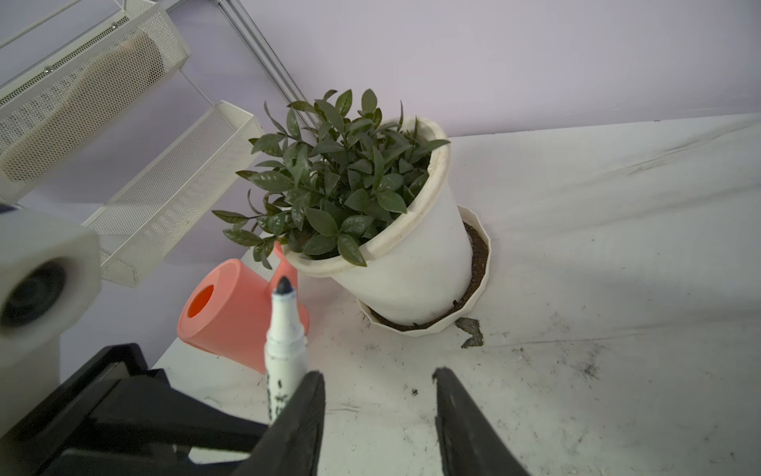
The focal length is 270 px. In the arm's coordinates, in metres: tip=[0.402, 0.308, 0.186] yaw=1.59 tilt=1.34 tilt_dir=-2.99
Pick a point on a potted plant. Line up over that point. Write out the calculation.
Potted plant: at (360, 214)
Spot straight below the gripper: (487, 464)
Offset right in the picture ≈ -0.014 m
Offset up in the picture ≈ 0.107 m
Picture right, in the arm's axes = (cos(yaw), sin(yaw)) = (cos(1.59), sin(1.59)) = (-0.019, 1.000)
Picture up, in the arm's axes = (-sin(yaw), cos(yaw)) = (-1.000, -0.019)
Move = offset right · picture right + offset up · picture up = -0.014 · (-0.019, 1.000) + 0.107 · (-1.000, -0.019) = (-0.107, -0.016) m
Goal = tip + move = (0.402, 0.308) + (-0.107, -0.016) = (0.295, 0.292) m
Distance to move = √((-0.107)² + (-0.016)²) = 0.108 m
Lined up before the move (within 0.02 m)? 0.108 ≥ 0.02, so no
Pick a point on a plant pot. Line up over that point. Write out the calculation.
Plant pot: at (413, 278)
Spot straight below the gripper: (487, 464)
Offset right in the picture ≈ -0.007 m
Offset up in the picture ≈ 0.101 m
Picture right, in the arm's axes = (cos(yaw), sin(yaw)) = (cos(1.59), sin(1.59)) = (-0.019, 1.000)
Picture up, in the arm's axes = (-sin(yaw), cos(yaw)) = (-1.000, -0.019)
Move = offset right · picture right + offset up · picture up = -0.007 · (-0.019, 1.000) + 0.101 · (-1.000, -0.019) = (-0.101, -0.009) m
Goal = tip + move = (0.402, 0.308) + (-0.101, -0.009) = (0.301, 0.299) m
Distance to move = √((-0.101)² + (-0.009)²) = 0.101 m
Lined up before the move (within 0.02 m)? 0.101 ≥ 0.02, so no
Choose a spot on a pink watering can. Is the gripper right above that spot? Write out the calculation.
Pink watering can: at (223, 324)
Spot straight below the gripper: (487, 464)
Offset right in the picture ≈ -0.213 m
Offset up in the picture ≈ 0.113 m
Picture right, in the arm's axes = (cos(yaw), sin(yaw)) = (cos(1.59), sin(1.59)) = (-0.019, 1.000)
Picture up, in the arm's axes = (-sin(yaw), cos(yaw)) = (-1.000, -0.019)
Move = offset right · picture right + offset up · picture up = -0.213 · (-0.019, 1.000) + 0.113 · (-1.000, -0.019) = (-0.109, -0.215) m
Goal = tip + move = (0.402, 0.308) + (-0.109, -0.215) = (0.293, 0.093) m
Distance to move = √((-0.109)² + (-0.215)²) = 0.241 m
Lined up (within 0.02 m)? 0.241 ≥ 0.02, so no
